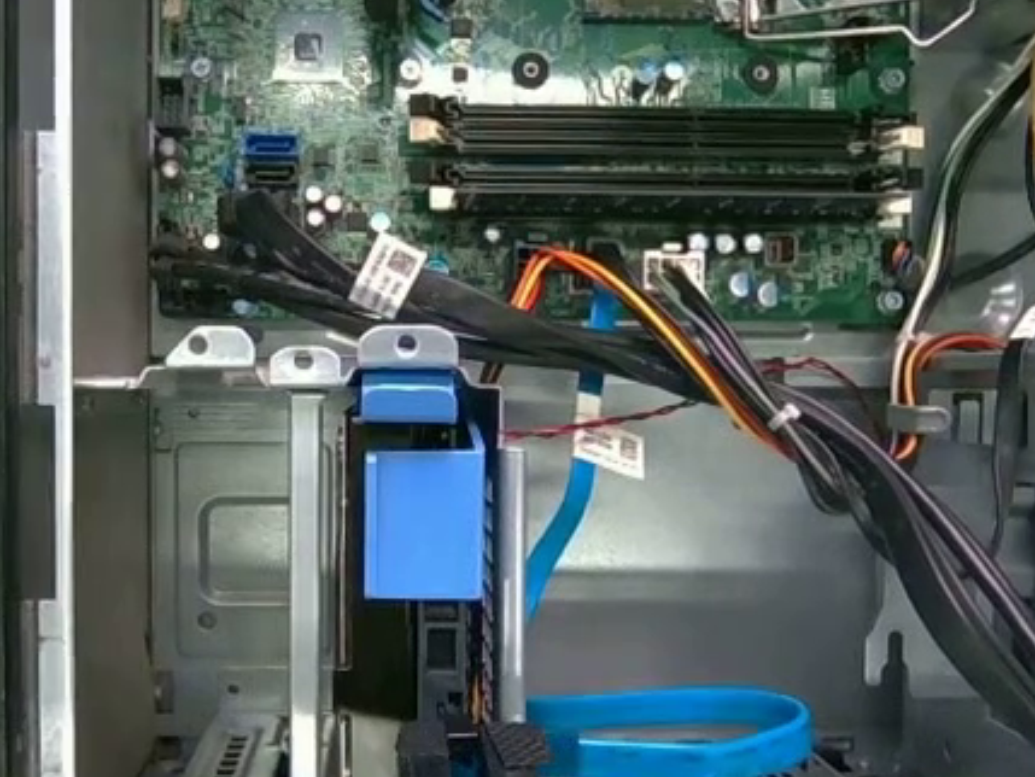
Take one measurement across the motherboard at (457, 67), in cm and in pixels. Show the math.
Real span: about 24.4 cm
Edges: (158, 67), (908, 67)
Apparent span = 908 - 158 = 750 px
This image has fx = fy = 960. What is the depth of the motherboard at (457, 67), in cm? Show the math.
Distance = focal length * real span / apparent span = 960 * 24.4 / 750 = 31.2 cm
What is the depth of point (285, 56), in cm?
30.6
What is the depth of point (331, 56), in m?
0.306
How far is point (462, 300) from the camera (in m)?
0.243
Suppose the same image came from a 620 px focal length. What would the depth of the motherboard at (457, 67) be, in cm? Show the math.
Distance = focal length * real span / apparent span = 620 * 24.4 / 750 = 20.2 cm
